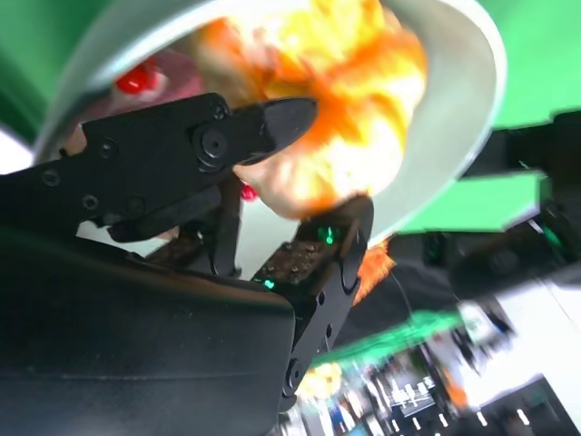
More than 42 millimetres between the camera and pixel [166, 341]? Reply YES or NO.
YES.
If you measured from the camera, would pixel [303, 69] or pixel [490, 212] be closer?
pixel [303, 69]
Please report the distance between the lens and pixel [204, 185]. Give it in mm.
82
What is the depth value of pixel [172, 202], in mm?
78
